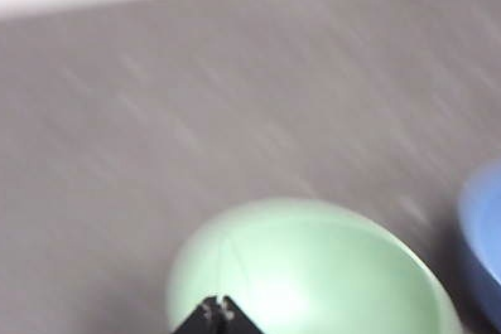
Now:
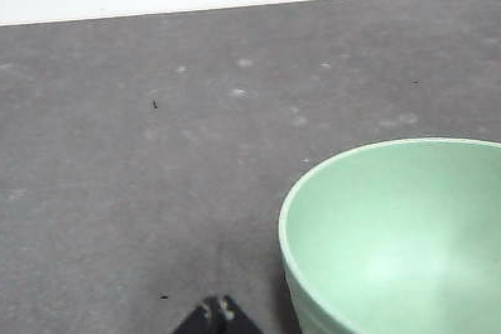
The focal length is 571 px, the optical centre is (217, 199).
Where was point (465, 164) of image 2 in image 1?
[307, 222]
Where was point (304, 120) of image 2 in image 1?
[195, 140]
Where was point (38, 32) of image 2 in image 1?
out of view
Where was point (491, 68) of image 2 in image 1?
[351, 71]
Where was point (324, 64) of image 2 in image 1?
[211, 71]
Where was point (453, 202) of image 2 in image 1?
[302, 248]
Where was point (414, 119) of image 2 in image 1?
[286, 133]
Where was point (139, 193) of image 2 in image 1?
[57, 233]
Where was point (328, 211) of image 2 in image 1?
[209, 271]
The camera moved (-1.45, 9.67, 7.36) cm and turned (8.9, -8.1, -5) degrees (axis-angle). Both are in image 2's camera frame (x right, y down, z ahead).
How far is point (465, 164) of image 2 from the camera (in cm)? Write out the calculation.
In image 1: (307, 222)
Lens distortion: small
Without the rotation = (307, 222) rotated by (-8.9, 8.1, 5) degrees = (388, 326)
Parallax in y = 326 - 164 = 162 px
Pixels from centre = 326 - 199 = 127 px
Depth = (focal length * move down - pixels from centre * move ahead) / parallax = (571 * 9.67 - 127 * 7.36) / 162 = (5521.57 - 934.72) / 162 = 4586.85 / 162 = 28.3 cm
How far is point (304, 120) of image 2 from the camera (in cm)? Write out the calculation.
In image 1: (195, 140)
Lens distortion: small
Without the rotation = (195, 140) rotated by (-8.9, 8.1, 5) degrees = (277, 231)
Parallax in y = 231 - 120 = 111 px
Pixels from centre = 231 - 199 = 32 px
Depth = (focal length * move down - pixels from centre * move ahead) / parallax = (571 * 9.67 - 32 * 7.36) / 111 = (5521.57 - 235.52) / 111 = 5286.05 / 111 = 47.6 cm
